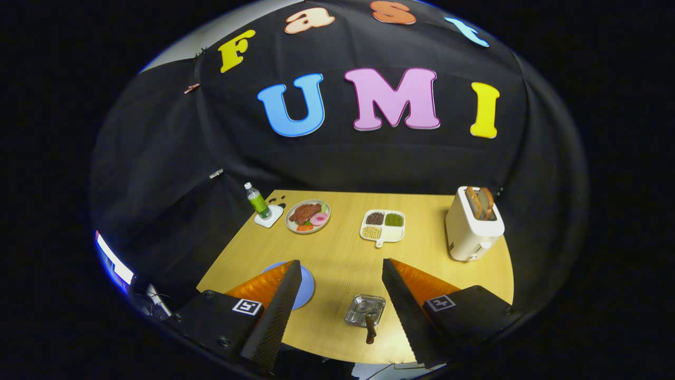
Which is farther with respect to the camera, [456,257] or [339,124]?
[339,124]

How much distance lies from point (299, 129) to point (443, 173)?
0.70m

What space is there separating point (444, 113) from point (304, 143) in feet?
2.07

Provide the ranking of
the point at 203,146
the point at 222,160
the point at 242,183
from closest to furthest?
1. the point at 203,146
2. the point at 222,160
3. the point at 242,183

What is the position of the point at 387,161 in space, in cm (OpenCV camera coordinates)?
(20.0, -17.9, 73.1)

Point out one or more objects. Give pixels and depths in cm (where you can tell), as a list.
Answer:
- wire cutlery holder (365, 308)
- brown-handled utensil (370, 329)
- blue plate (306, 288): 43.7 cm
- wooden table (343, 254): 54.6 cm

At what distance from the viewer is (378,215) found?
2.153 ft

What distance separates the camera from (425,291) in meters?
0.08

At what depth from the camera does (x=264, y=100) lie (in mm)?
620

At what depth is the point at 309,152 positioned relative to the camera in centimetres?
78.2

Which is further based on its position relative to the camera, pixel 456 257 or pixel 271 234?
pixel 271 234

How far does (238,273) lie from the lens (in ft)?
1.64

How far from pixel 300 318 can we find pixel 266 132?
2.917 ft

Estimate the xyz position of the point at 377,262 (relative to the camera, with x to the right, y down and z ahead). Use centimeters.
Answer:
(10.8, 23.0, 49.3)

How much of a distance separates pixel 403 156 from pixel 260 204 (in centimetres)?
67.2

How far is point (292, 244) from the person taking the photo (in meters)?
0.61

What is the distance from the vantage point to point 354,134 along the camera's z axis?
2.220 feet

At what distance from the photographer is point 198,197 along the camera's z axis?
0.78m
